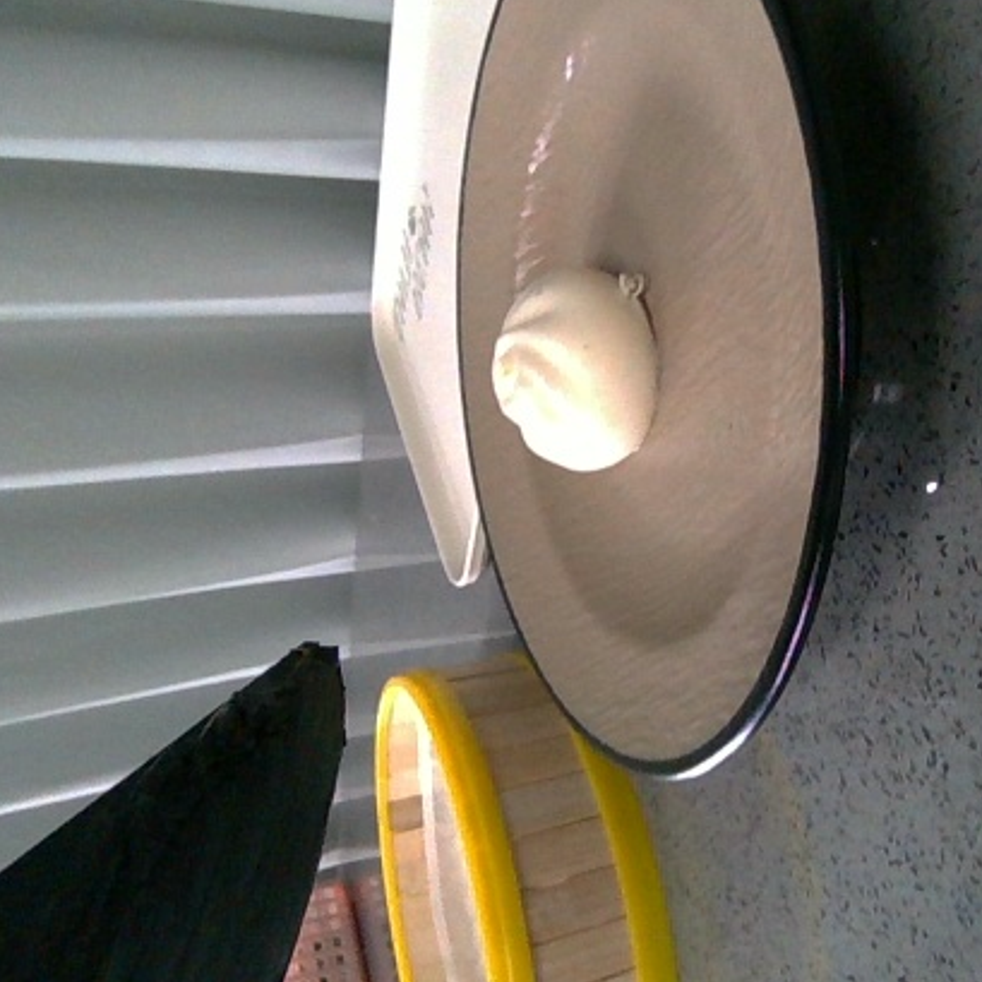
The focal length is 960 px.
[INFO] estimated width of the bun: 46 millimetres
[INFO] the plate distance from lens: 245 millimetres
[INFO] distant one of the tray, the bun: The tray
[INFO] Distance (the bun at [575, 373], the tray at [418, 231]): 372 millimetres
